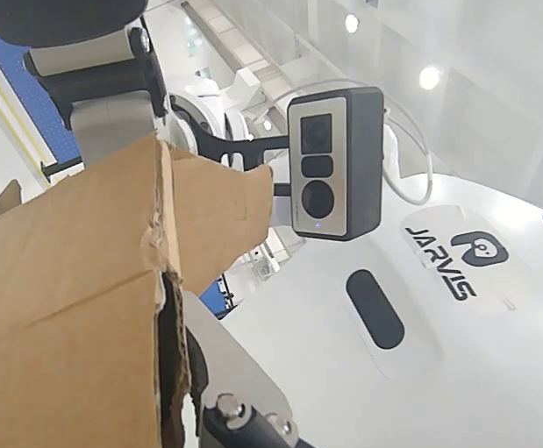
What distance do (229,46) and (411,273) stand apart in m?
7.159

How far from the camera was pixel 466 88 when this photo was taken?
510.1 centimetres

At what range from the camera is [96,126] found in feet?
0.608

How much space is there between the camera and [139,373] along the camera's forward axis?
0.070 metres

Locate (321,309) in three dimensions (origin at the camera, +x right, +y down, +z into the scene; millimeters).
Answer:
(41, 70, 352)

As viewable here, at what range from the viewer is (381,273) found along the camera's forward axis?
33.2 centimetres

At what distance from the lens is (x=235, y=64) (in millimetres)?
6847

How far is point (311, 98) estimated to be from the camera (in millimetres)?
209

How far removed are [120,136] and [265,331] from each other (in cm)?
23.7

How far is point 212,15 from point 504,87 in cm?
438.1

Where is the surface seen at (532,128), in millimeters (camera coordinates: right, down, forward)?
(2469, -890, 4710)

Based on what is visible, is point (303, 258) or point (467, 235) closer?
point (467, 235)

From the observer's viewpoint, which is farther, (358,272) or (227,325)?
(227,325)

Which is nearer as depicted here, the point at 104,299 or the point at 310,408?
the point at 104,299

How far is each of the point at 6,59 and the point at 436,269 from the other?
10.482 feet

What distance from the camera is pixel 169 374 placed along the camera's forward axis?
95mm

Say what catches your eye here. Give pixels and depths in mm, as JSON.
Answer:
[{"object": "carton wall", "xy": [8, 388], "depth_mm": 69}]

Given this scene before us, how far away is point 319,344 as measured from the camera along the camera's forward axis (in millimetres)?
335
